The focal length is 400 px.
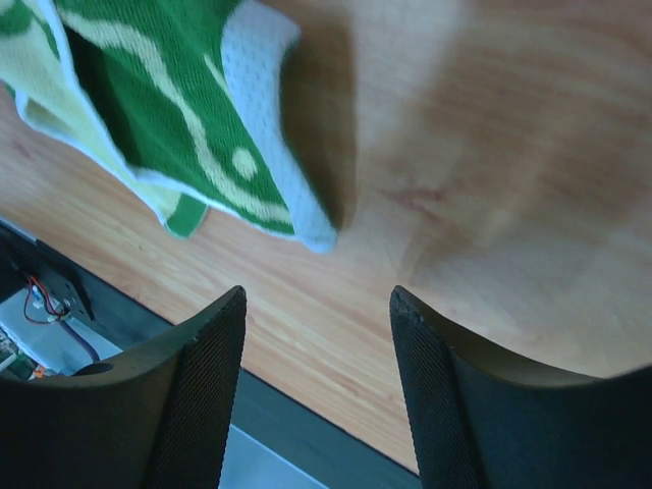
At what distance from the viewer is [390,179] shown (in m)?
0.129

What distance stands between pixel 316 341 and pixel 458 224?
118 millimetres

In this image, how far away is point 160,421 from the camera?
0.231 ft

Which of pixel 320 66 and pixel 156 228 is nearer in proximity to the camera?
pixel 320 66

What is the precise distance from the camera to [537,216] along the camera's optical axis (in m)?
0.112

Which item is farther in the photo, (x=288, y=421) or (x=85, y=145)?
(x=288, y=421)

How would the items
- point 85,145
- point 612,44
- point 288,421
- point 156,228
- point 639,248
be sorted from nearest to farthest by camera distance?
point 612,44 → point 639,248 → point 85,145 → point 156,228 → point 288,421

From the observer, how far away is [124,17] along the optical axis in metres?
0.120

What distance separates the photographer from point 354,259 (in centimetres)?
16.1

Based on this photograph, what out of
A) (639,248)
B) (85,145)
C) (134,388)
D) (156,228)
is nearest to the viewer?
(134,388)

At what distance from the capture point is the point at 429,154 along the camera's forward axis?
0.383ft

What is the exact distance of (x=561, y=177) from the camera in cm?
10.3

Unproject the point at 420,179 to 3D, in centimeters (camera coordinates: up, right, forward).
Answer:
(2.0, 3.1, 12.4)

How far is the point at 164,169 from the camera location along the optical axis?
0.173 m

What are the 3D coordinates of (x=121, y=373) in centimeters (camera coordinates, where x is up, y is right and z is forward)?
(-2.4, -3.6, 7.0)

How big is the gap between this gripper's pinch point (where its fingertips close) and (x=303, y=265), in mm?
34

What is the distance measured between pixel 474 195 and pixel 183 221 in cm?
14.3

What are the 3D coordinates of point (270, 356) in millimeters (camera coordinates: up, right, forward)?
(-74, -33, 257)

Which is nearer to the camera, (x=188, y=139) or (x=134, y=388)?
(x=134, y=388)

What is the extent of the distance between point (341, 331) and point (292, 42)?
0.137 meters

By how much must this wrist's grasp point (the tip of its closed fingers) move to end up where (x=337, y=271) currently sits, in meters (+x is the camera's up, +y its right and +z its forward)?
(0.008, 0.008, 0.022)

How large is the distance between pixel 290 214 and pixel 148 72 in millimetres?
70

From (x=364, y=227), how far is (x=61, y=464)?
115 mm

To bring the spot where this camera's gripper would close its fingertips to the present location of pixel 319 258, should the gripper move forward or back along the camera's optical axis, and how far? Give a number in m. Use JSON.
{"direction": "forward", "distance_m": 0.022}

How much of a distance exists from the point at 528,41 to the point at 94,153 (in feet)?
0.656

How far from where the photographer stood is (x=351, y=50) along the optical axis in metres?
0.109

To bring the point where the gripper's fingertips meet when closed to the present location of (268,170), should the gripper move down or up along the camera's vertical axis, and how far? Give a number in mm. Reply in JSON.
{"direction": "up", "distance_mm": 46}
